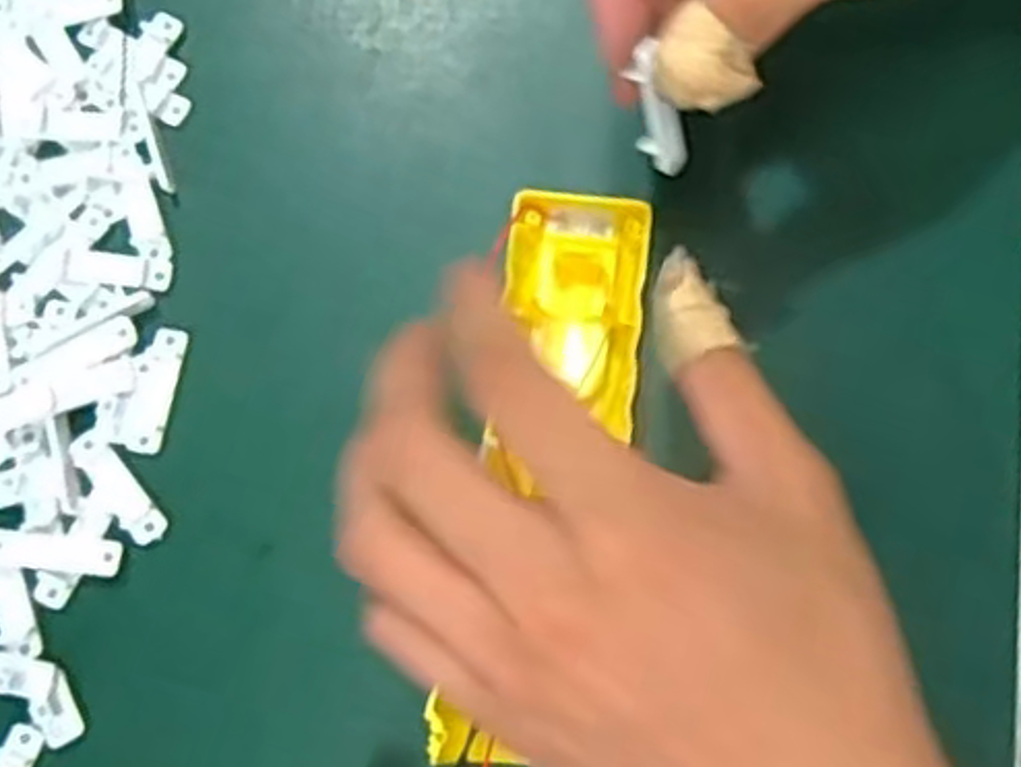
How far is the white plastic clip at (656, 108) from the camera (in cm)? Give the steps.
Edges: (646, 40), (673, 178)
Actual span ≈ 3.7 cm
Span in the image = √((673 − 646)² + (178 − 40)²) = 141 px
Focal length ≈ 1200 px
Depth = focal length × actual span ÷ span in the image = 1200 × 3.7 ÷ 141 = 31.5 cm
